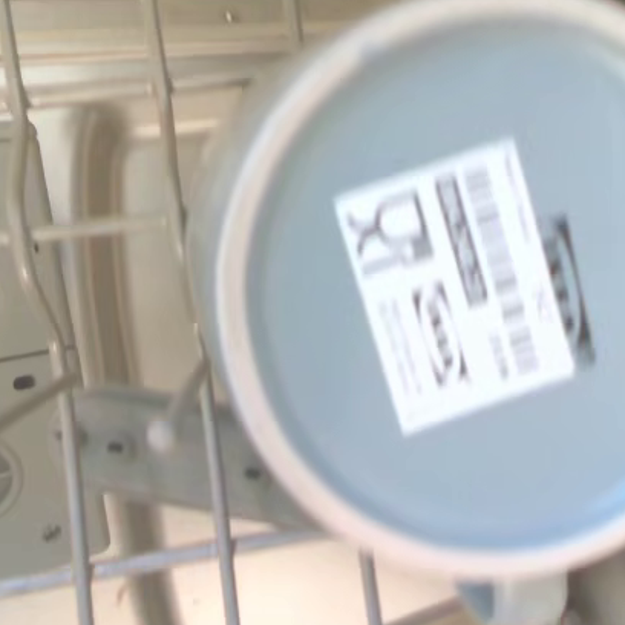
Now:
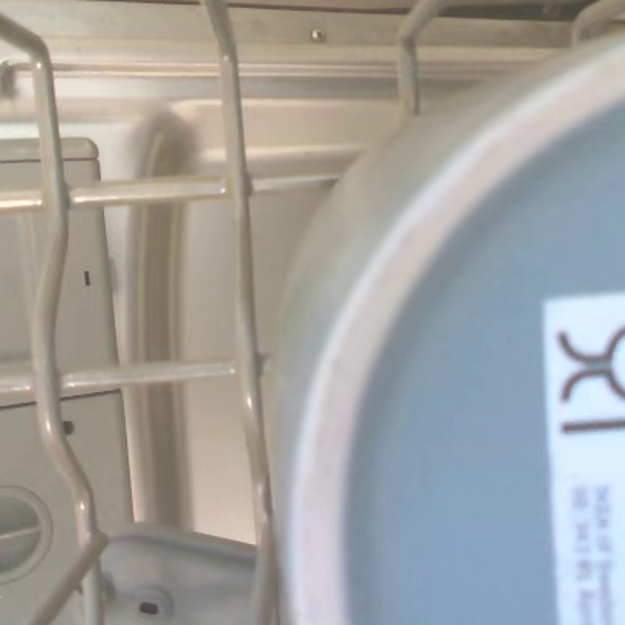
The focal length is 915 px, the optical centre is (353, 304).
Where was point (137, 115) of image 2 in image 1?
[72, 98]
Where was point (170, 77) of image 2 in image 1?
[99, 61]
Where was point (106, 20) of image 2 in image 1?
[37, 14]
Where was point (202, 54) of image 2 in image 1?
[128, 39]
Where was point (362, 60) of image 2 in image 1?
[275, 36]
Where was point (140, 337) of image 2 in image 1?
[91, 298]
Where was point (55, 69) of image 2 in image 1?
out of view
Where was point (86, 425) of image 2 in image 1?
[48, 377]
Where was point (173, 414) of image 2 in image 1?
[129, 367]
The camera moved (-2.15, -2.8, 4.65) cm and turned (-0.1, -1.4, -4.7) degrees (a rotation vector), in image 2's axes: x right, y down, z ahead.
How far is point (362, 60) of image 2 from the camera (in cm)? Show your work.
Same point in image 1: (275, 36)
Lens distortion: small
With the camera's turn undone = (275, 36) rotated by (0.1, 1.4, 4.7) degrees = (320, 30)
Parallax in x = 320 - 362 = -42 px
Pixels from centre = 320 - 353 = -33 px
Depth = (focal length * move right - pixels from centre * move ahead) / parallax = (915 * (-2.15) - (-33) * 4.65) / (-42) = (-1967.25 - (-153.45)) / (-42) = -1813.8 / (-42) = 43.2 cm
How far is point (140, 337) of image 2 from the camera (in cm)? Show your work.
Same point in image 1: (91, 298)
Lens distortion: small
With the camera's turn undone = (91, 298) rotated by (0.1, 1.4, 4.7) degrees = (116, 276)
Parallax in y = 276 - 337 = -61 px
Pixels from centre = 276 - 304 = -28 px
Depth = (focal length * move down - pixels from centre * move ahead) / parallax = (915 * (-2.8) - (-28) * 4.65) / (-61) = (-2562 - (-130.2)) / (-61) = -2431.8 / (-61) = 39.9 cm
